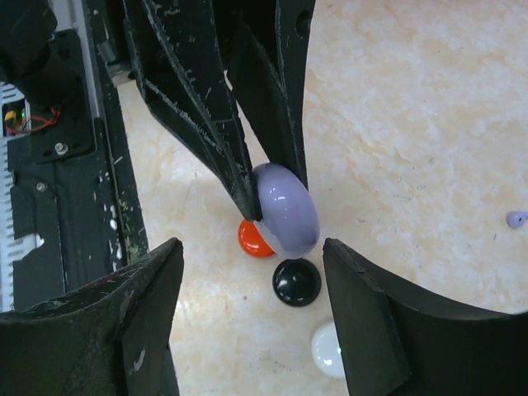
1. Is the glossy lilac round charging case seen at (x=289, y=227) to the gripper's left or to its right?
Right
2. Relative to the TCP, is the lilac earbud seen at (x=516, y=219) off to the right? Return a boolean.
True
